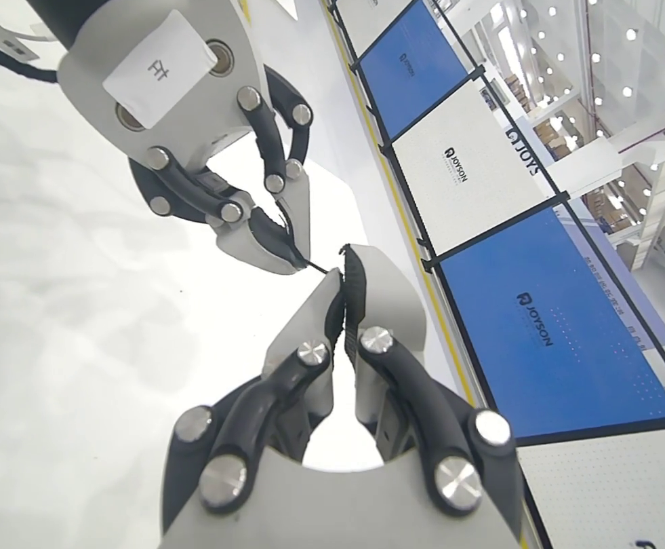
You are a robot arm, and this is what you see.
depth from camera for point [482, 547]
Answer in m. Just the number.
0.048
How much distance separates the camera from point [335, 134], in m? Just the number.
2.104
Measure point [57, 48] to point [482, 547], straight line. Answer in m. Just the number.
0.502
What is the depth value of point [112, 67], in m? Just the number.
0.119
